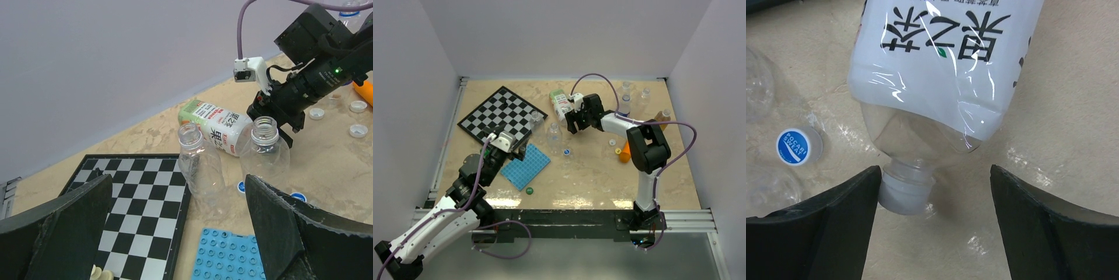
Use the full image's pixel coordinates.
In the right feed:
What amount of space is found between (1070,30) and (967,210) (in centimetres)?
14.7

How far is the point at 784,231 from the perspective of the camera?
0.057m

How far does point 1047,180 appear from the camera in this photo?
0.549 feet

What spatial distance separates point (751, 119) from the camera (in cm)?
18.6

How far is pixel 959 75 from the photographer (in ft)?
0.322

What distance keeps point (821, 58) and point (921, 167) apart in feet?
0.406

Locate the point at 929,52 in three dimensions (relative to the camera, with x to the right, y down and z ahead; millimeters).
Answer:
(-3, -38, 97)

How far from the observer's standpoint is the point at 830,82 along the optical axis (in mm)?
177

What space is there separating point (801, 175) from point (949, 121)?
14.8 cm

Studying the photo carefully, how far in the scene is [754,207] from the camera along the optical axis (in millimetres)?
194

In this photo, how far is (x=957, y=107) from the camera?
10.1 centimetres

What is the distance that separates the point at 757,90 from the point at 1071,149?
247mm

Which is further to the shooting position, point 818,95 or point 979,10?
point 818,95

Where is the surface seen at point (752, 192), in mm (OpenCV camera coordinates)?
(-157, 42, 193)

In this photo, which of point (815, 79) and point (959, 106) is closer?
point (959, 106)

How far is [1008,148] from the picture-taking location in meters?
0.168

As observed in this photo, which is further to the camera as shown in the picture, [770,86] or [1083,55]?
[770,86]
